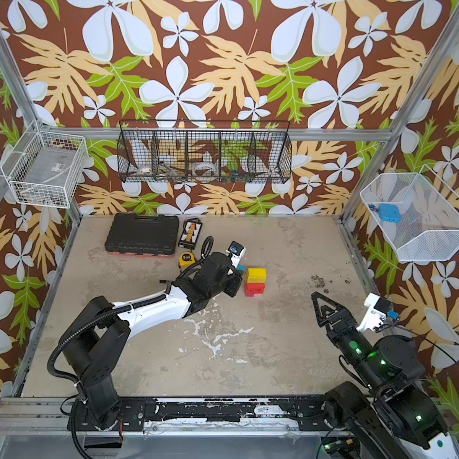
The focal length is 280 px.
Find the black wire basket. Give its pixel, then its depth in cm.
(177, 150), 100.6 cm
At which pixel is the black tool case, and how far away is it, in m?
(134, 235), 1.105 m
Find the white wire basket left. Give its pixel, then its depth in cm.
(45, 168), 86.9 cm
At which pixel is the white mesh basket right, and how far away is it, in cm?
(423, 219), 83.0 cm
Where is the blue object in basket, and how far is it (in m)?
(388, 212), 0.878 m
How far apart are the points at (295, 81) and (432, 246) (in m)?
0.613
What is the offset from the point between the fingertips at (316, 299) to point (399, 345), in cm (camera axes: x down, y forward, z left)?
4.5, -18.0, -6.8
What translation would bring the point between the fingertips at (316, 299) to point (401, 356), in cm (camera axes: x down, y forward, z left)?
5.9, -19.3, -6.2
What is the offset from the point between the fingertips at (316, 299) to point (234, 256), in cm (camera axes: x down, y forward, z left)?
-10.1, 7.6, 18.8
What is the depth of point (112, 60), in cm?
79.0
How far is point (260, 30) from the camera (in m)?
0.737
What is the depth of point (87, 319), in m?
0.483
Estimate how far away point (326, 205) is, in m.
1.230
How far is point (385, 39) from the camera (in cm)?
75.5
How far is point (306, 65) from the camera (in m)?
0.799
